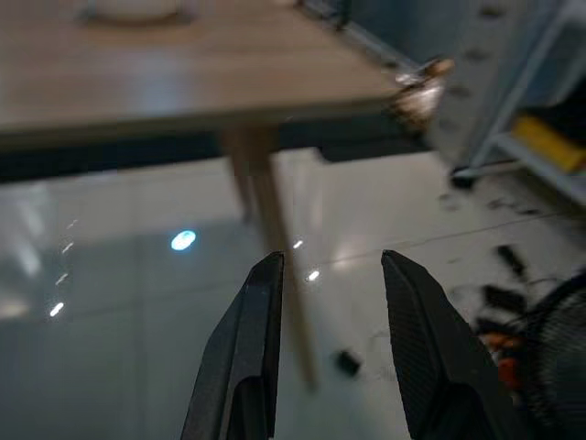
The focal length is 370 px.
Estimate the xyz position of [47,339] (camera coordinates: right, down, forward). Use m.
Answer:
(-0.590, 0.293, 0.898)

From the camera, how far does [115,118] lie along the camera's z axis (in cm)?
30.0

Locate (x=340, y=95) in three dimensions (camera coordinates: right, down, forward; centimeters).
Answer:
(4.5, -11.7, 35.8)

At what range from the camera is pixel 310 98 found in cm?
35.0

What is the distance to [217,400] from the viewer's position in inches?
2.54

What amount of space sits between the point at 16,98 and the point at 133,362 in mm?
722

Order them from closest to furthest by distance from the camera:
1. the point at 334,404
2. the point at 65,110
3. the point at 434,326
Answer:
1. the point at 434,326
2. the point at 65,110
3. the point at 334,404

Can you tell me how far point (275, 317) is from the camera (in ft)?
0.273

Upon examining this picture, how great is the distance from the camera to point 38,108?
0.304 metres

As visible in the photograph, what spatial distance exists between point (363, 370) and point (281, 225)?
516 millimetres

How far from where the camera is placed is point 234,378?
0.067 metres

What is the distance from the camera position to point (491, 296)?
1.064 metres

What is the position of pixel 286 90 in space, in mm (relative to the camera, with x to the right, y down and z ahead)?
(-6, -122, 360)

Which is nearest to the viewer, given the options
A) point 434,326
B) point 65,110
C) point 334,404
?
point 434,326

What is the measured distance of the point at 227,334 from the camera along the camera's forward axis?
77mm

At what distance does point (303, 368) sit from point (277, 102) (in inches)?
25.86

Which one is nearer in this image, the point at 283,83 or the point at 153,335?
the point at 283,83

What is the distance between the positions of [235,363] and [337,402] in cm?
86.0

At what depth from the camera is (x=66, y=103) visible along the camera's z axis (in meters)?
0.313

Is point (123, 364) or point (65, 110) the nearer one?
point (65, 110)

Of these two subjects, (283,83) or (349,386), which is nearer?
(283,83)

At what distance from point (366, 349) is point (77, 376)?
677 millimetres
